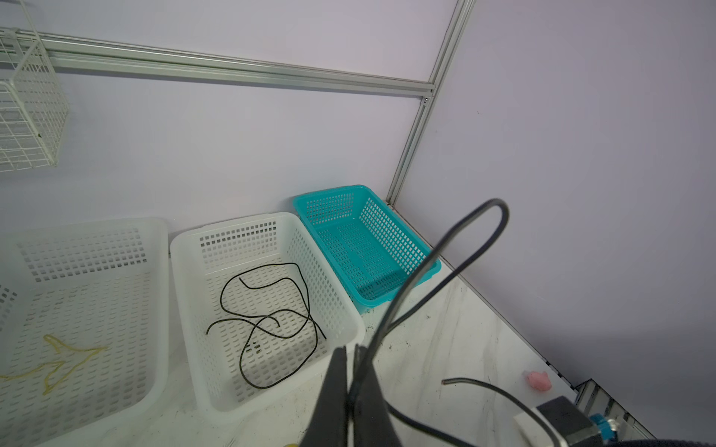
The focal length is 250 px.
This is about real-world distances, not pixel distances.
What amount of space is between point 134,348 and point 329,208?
508 mm

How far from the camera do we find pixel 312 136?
63.8 cm

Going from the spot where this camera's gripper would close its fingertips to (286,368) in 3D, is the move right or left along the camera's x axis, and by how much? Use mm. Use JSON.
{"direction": "left", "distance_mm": 120}

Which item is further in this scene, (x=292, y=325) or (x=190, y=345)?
(x=292, y=325)

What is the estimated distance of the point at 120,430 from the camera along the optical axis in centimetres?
36.2

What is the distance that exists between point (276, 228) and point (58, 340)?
0.40m

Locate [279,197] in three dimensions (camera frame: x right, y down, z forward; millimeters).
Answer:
(-198, -57, 695)

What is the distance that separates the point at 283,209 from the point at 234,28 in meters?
0.41

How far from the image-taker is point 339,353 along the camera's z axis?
0.292 ft

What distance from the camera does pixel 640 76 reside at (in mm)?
451

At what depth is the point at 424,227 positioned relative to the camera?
92.1 cm

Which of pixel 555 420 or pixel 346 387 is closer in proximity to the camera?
pixel 346 387

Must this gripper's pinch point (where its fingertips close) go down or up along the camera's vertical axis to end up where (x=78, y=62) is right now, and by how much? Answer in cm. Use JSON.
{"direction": "up", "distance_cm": 24.9}

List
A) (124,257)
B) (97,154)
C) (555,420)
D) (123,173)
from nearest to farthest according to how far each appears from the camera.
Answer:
(555,420) → (97,154) → (123,173) → (124,257)

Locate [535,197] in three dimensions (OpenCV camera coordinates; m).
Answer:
(0.453, -0.052, 0.620)

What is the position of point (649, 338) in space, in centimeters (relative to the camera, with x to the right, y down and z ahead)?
(60.4, 22.4, 51.0)

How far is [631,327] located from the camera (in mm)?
529

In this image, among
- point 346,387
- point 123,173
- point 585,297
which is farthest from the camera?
point 585,297

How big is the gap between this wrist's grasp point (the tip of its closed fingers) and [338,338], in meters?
0.44

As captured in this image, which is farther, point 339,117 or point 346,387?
point 339,117

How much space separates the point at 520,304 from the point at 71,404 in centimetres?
93.9

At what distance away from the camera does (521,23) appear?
0.57 m

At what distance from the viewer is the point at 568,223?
1.895 ft

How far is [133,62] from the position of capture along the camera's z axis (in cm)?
37.0

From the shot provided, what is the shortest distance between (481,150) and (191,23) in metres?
0.69

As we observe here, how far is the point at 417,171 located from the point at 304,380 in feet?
2.35

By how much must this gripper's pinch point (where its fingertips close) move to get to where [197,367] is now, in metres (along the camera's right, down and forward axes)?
(-0.212, 0.140, 0.255)
